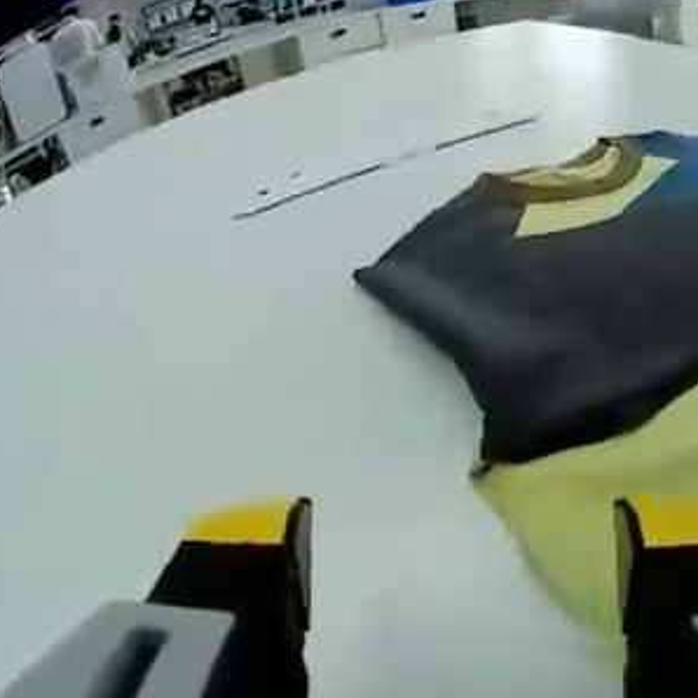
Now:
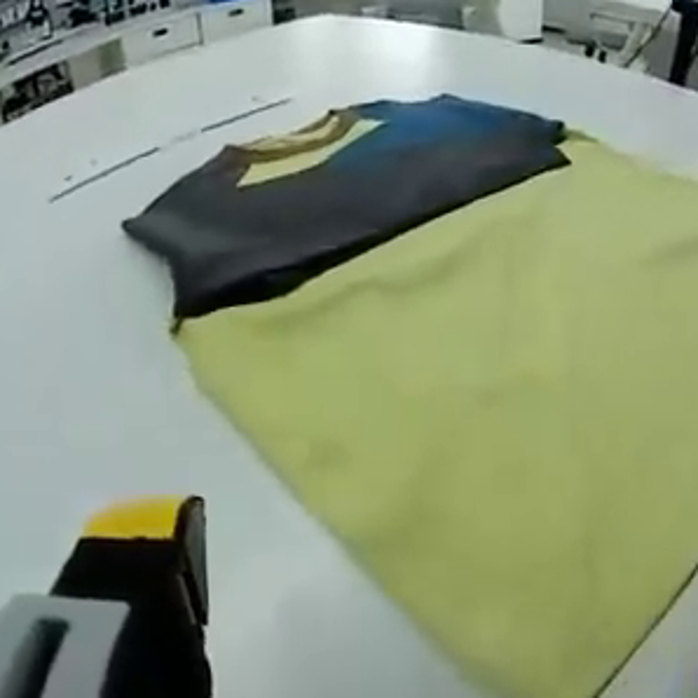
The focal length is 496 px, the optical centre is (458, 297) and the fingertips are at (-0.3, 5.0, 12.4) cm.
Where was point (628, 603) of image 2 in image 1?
out of view
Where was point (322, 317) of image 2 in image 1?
out of view
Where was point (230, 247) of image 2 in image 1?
[543, 343]
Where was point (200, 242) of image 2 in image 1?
[490, 327]
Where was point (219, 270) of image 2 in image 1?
[548, 389]
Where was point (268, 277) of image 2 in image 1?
[618, 408]
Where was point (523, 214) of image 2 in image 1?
out of view
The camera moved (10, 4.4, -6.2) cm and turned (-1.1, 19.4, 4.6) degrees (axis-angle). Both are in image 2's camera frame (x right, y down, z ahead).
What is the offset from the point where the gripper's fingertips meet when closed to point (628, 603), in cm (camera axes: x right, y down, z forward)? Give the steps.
Match in image 1: out of view, so can't triangulate
Depth ≈ 13.4 cm
Right of the camera ≈ 5.6 cm
Down from the camera ≈ 10.1 cm
Offset = (right, down, depth) - fingertips = (5.6, 10.1, 13.4) - (-0.3, 5.0, 12.4) = (5.9, 5.1, 1.0) cm
Between the fingers? no
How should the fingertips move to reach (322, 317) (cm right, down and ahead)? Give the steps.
Match in image 1: out of view, so can't triangulate
Depth ≈ 23.5 cm
Right of the camera ≈ -6.6 cm
Down from the camera ≈ 1.0 cm
Offset = (right, down, depth) - fingertips = (-6.6, 1.0, 23.5) - (-0.3, 5.0, 12.4) = (-6.3, -4.0, 11.1) cm
Between the fingers? no
